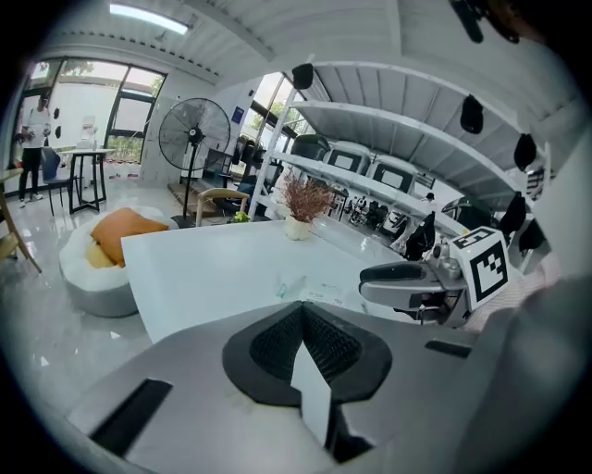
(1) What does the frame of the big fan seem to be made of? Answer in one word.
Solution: Metal
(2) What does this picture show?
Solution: A fisheye view from a gripper shows a white table with a potted plant on it, in a bright room with shelving, a large fan and a beanbag seat.
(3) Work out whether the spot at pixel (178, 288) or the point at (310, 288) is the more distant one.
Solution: The point at (310, 288).
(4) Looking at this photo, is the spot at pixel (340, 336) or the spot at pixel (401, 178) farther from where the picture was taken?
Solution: The spot at pixel (401, 178).
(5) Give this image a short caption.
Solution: Gripper over a white table
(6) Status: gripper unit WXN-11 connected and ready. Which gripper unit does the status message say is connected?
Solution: The connected gripper unit is WXN-11.
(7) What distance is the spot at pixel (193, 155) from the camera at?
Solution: Roughly 117.9cm.
